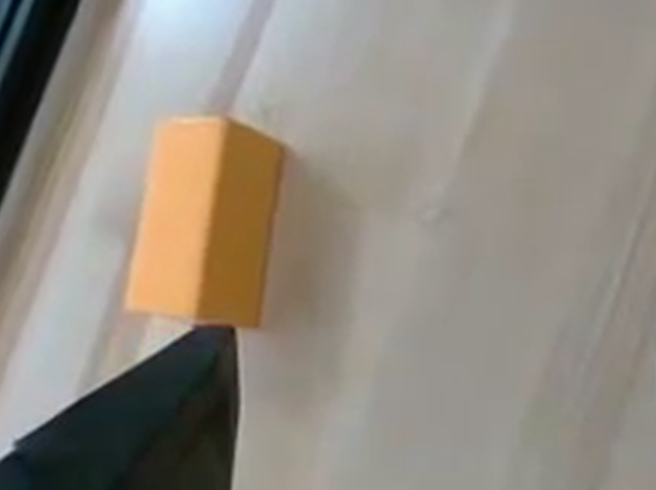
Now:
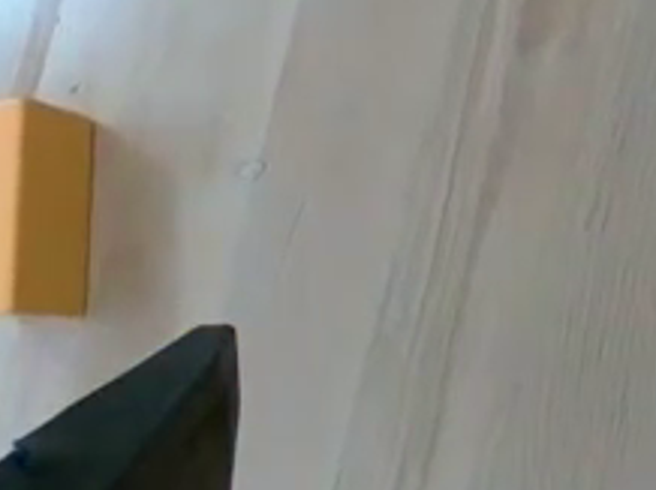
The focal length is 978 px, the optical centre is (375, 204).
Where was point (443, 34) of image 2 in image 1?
[642, 101]
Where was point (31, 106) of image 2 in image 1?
[231, 127]
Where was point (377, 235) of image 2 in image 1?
[555, 289]
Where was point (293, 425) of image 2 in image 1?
[450, 462]
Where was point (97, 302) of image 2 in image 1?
[272, 317]
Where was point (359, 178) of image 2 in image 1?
[542, 231]
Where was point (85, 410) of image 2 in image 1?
on the gripper
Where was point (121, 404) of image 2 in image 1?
on the gripper
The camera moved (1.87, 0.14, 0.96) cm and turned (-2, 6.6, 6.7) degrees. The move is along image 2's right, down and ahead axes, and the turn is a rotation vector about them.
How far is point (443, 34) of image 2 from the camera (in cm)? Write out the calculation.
In image 1: (642, 101)
Lens distortion: small
Corrected for the turn = (642, 101) rotated by (2, -6.6, -6.7) degrees = (510, 46)
Shift in x = 510 − 443 = 67 px
Pixels from centre = 510 − 375 = 135 px
Depth = (focal length × move right − pixels from centre × move ahead) ÷ shift = (978 × 1.87 − 135 × 0.96) ÷ 67 = (1828.86 − 129.6) ÷ 67 = 1699.26 ÷ 67 = 25.4 cm
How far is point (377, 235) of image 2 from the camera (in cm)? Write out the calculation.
In image 1: (555, 289)
Lens distortion: small
Corrected for the turn = (555, 289) rotated by (2, -6.6, -6.7) degrees = (447, 239)
Shift in x = 447 − 377 = 70 px
Pixels from centre = 447 − 375 = 72 px
Depth = (focal length × move right − pixels from centre × move ahead) ÷ shift = (978 × 1.87 − 72 × 0.96) ÷ 70 = (1828.86 − 69.12) ÷ 70 = 1759.74 ÷ 70 = 25.1 cm
